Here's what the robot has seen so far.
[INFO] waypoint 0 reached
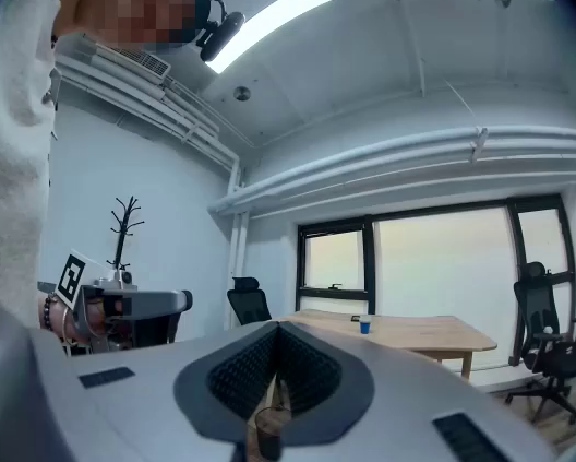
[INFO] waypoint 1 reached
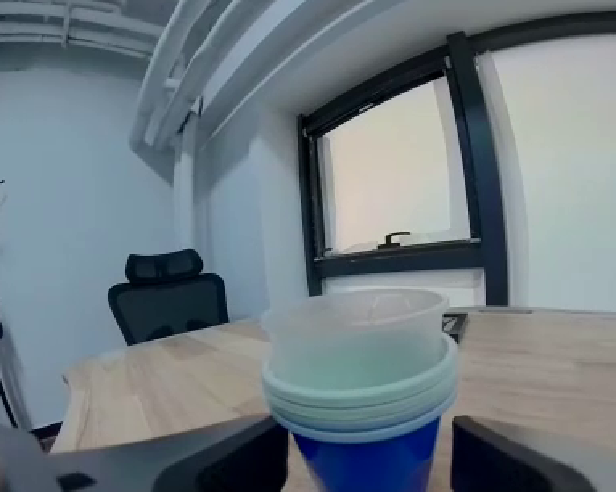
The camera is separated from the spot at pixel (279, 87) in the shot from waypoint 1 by 1.18 m.
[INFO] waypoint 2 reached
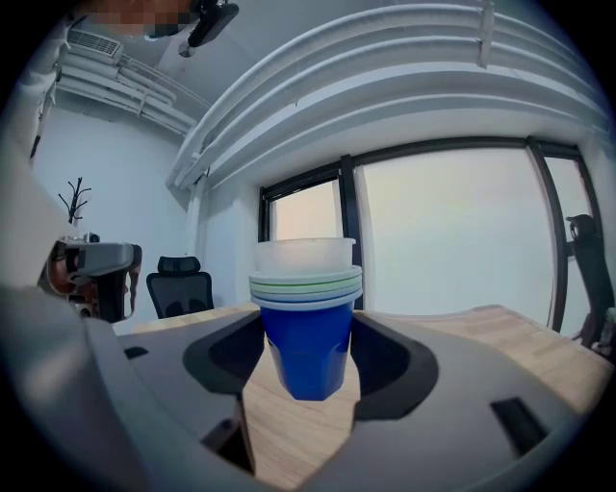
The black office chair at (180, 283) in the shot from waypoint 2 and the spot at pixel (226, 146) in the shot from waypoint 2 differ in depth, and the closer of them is the black office chair at (180, 283) in the shot from waypoint 2.
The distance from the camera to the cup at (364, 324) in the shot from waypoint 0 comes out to 0.85 m.
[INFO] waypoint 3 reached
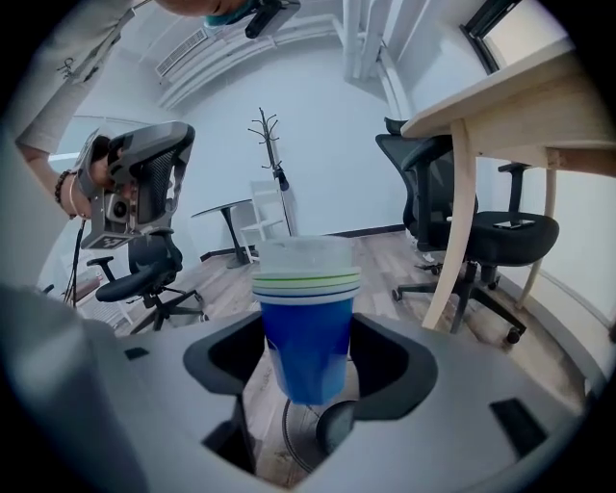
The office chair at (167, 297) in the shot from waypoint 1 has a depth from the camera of 1.03 m.
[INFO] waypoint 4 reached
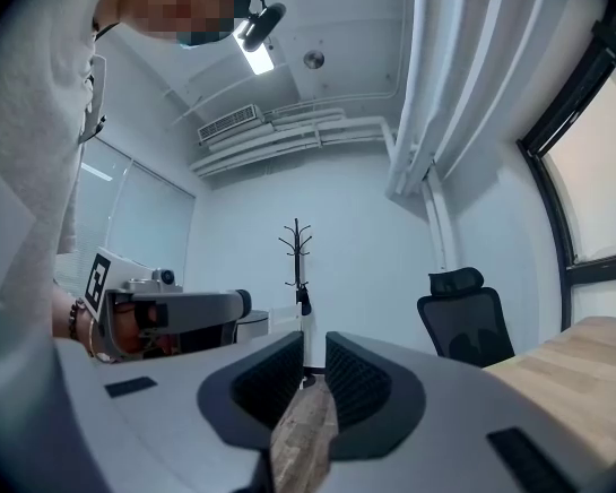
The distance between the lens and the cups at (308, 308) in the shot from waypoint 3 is 0.06 m.
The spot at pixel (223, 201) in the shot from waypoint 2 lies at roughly 1.42 m from the camera.
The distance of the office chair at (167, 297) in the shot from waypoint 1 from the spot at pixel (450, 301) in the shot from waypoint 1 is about 1.20 m.
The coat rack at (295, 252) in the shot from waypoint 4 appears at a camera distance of 1.84 m.
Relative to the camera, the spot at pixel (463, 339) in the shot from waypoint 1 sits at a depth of 0.29 m.
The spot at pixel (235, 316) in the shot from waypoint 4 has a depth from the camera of 0.13 m.
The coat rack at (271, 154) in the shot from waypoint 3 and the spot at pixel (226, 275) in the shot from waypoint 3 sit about 1.43 m from each other.
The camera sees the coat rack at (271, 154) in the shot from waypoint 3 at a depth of 1.49 m.
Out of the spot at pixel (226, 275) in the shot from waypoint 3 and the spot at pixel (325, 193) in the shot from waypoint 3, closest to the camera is the spot at pixel (226, 275) in the shot from waypoint 3.
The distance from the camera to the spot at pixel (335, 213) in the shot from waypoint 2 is 1.12 m.
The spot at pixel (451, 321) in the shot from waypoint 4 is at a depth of 0.67 m.
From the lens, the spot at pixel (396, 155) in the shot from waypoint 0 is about 1.19 m away.
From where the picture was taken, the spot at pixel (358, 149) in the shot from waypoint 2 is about 0.94 m away.
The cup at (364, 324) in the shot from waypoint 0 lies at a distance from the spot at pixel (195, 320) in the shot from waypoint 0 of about 2.14 m.
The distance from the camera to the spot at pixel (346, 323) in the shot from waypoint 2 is 0.07 m.
